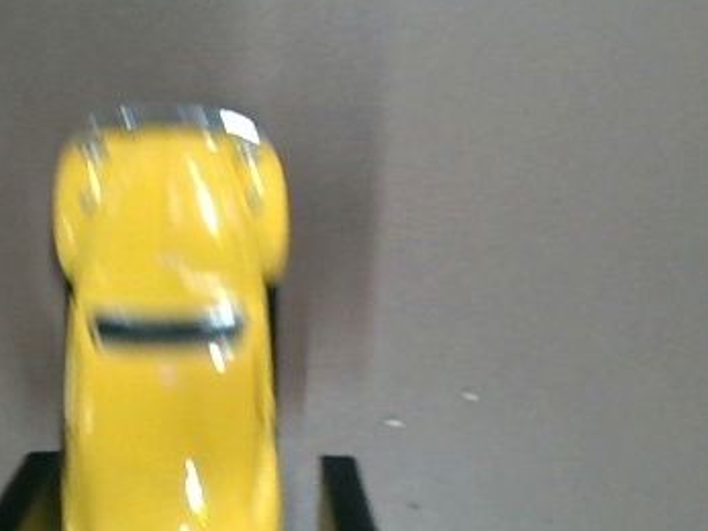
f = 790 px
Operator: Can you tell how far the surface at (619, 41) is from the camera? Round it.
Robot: 18 cm
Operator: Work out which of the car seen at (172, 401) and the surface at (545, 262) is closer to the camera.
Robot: the car seen at (172, 401)
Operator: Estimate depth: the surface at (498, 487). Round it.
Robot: 20 cm
